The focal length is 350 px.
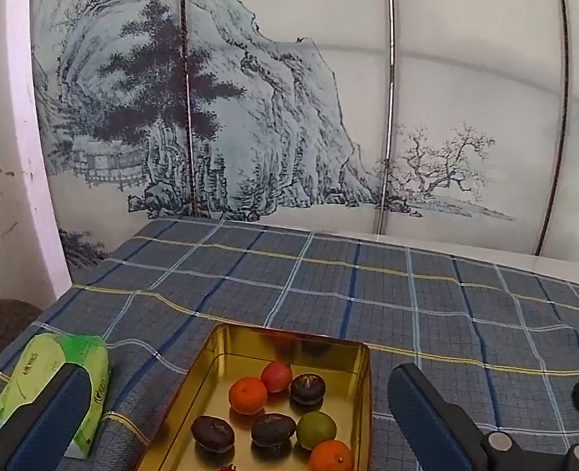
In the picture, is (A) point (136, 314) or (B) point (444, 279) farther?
(B) point (444, 279)

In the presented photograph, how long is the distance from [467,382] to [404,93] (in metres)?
0.663

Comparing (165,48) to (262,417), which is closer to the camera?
(262,417)

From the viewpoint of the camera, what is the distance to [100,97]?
0.800m

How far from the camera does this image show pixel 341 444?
261 mm

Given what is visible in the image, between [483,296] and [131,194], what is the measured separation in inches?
35.14

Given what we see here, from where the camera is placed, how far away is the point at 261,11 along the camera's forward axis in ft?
2.351

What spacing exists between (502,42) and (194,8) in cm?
76.2

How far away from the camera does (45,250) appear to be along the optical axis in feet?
3.289

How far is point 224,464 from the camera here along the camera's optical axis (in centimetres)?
26.8

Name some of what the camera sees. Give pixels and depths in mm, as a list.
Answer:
- worktop [443,310]: 519 mm
- green tissue pack [30,368]: 258 mm
- painted screen [299,75]: 781 mm

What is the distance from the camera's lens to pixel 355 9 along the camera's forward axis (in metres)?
0.710

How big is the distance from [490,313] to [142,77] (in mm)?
917

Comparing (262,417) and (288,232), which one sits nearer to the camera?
(262,417)

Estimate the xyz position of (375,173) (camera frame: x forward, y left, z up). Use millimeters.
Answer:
(869, -218, 155)

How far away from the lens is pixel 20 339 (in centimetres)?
37.8

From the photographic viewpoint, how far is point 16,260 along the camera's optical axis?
0.874 meters

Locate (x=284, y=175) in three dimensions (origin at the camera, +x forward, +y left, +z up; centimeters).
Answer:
(88.2, 1.2, 15.1)
